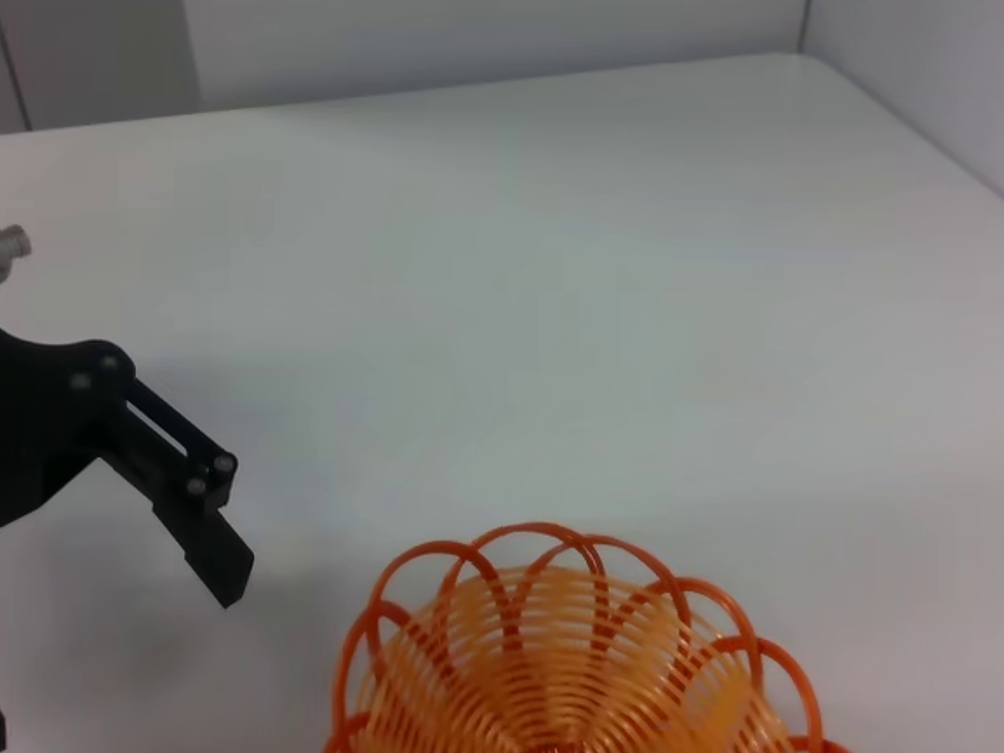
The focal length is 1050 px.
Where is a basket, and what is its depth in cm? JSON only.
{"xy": [587, 649], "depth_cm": 30.4}
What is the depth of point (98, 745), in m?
0.309
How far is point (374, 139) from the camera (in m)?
0.628
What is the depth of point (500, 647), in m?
0.305
